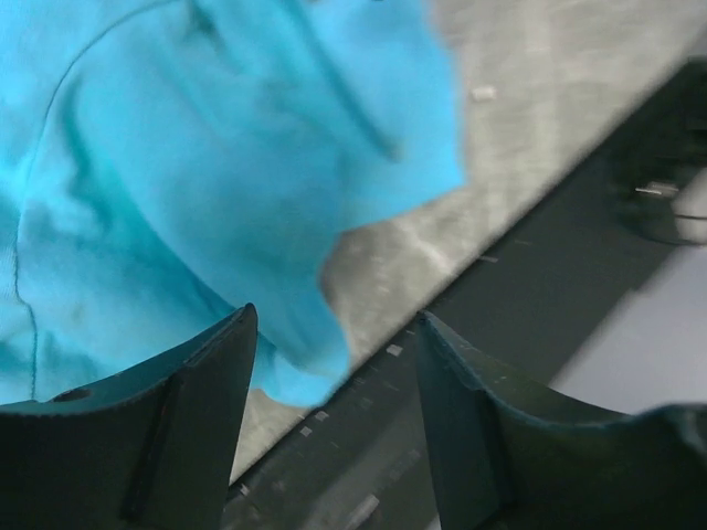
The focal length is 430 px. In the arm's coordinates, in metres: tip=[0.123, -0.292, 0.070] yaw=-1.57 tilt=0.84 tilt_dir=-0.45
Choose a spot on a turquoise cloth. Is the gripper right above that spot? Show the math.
Turquoise cloth: pixel (194, 146)
Where the gripper would land: (296, 296)
Error right in the picture ~ -0.041 m
Error up in the picture ~ 0.059 m
Picture right, in the arm's axes = (cos(yaw), sin(yaw)) = (cos(-1.57), sin(-1.57)) = (0.001, -1.000)
Picture up, in the arm's axes = (-sin(yaw), cos(yaw)) = (1.000, 0.001)
Move = error right * picture right + error up * picture up = -0.041 * (0.001, -1.000) + 0.059 * (1.000, 0.001) = (0.059, 0.041) m
Goal = tip + move = (0.123, -0.292) + (0.059, 0.041) = (0.182, -0.251) m
Distance to move = sqrt(0.059**2 + 0.041**2) = 0.072 m
Lined up (within 0.02 m)? 0.072 >= 0.02, so no
